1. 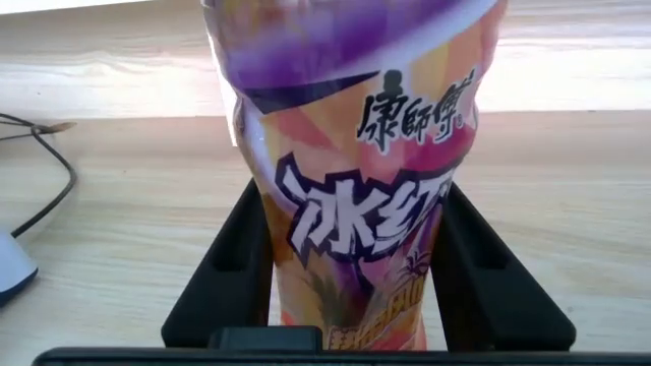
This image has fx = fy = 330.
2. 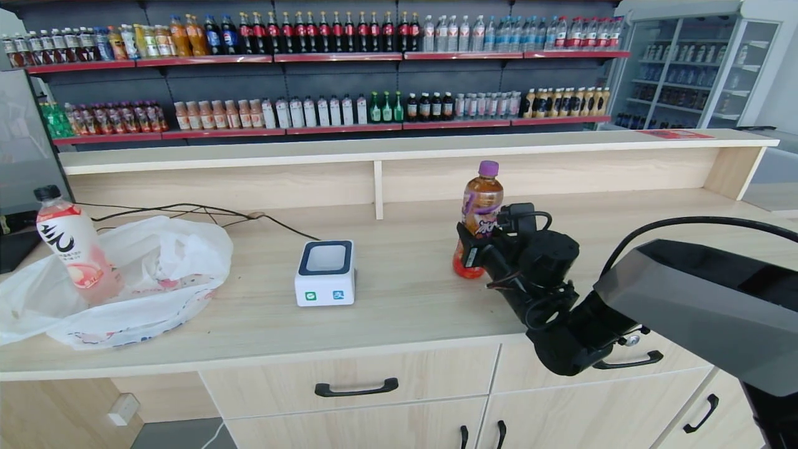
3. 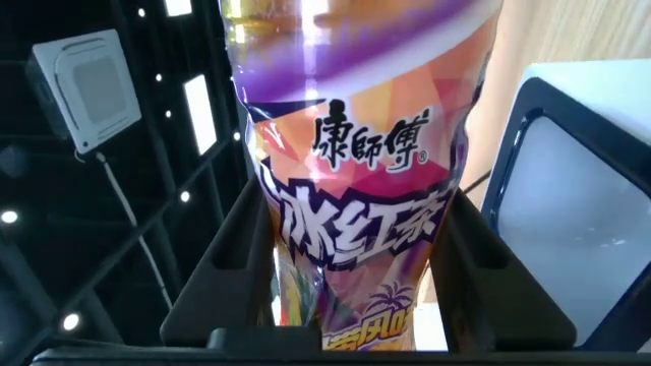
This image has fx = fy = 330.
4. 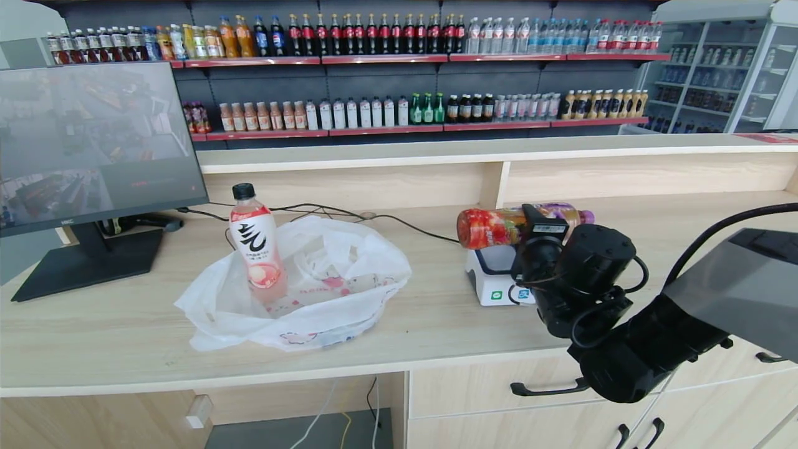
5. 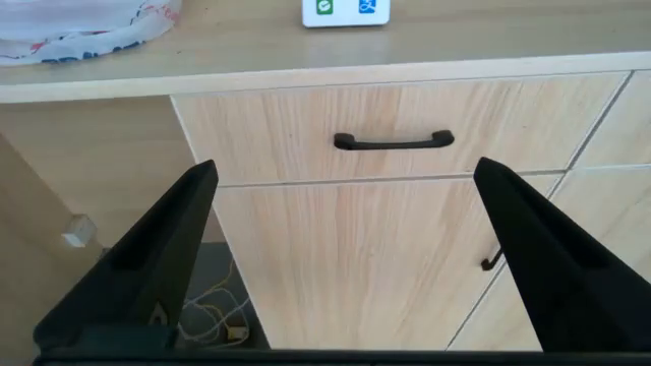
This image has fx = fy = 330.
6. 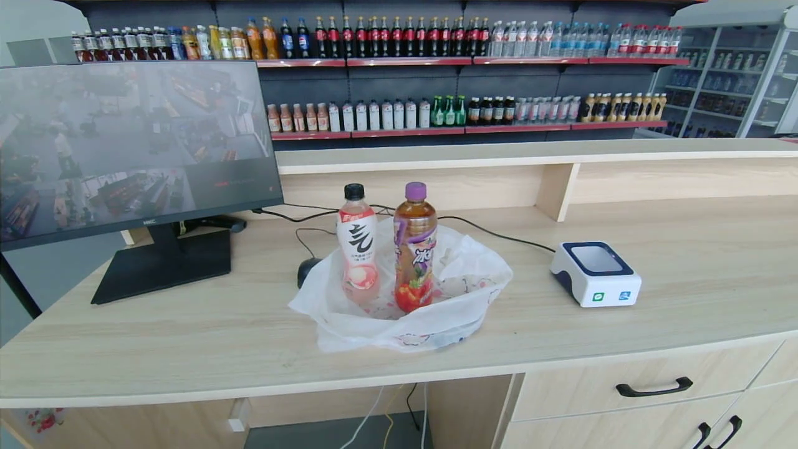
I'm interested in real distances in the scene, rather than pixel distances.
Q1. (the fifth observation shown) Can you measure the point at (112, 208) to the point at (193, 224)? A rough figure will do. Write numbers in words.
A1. one thousand two hundred fifty-four millimetres

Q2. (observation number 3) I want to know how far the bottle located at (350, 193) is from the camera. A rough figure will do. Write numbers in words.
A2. seventy-five millimetres

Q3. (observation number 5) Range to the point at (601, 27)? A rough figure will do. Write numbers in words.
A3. three hundred forty-seven millimetres

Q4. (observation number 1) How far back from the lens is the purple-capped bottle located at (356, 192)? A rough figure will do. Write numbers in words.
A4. seventy-five millimetres

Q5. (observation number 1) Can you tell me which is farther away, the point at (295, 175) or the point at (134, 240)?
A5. the point at (134, 240)

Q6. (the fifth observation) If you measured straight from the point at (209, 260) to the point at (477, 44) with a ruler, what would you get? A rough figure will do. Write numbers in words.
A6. one thousand one hundred fifteen millimetres

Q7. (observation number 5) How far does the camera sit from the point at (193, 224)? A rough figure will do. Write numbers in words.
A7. one hundred millimetres

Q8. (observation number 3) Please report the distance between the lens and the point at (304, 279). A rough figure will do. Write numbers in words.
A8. ninety-three millimetres

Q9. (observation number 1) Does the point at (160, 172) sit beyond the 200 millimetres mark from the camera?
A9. yes

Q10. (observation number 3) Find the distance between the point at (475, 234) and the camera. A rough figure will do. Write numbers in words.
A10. eighty-nine millimetres

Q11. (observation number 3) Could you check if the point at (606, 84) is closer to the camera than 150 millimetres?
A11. yes

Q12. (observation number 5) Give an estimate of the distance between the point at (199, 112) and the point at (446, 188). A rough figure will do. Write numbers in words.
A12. three hundred twenty-one millimetres

